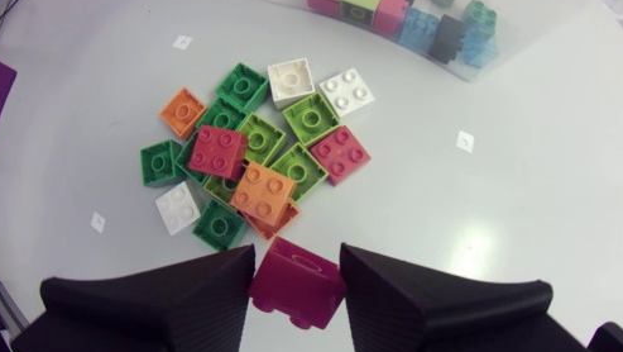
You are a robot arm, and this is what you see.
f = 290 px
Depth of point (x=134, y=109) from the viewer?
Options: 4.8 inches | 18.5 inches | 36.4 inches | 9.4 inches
9.4 inches
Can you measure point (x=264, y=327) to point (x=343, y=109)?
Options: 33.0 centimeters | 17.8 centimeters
17.8 centimeters
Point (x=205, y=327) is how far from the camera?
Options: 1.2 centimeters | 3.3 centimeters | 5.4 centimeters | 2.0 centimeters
5.4 centimeters
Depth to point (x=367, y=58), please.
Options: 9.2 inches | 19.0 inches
9.2 inches
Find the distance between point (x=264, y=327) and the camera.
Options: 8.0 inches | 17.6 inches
8.0 inches
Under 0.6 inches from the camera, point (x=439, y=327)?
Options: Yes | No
No
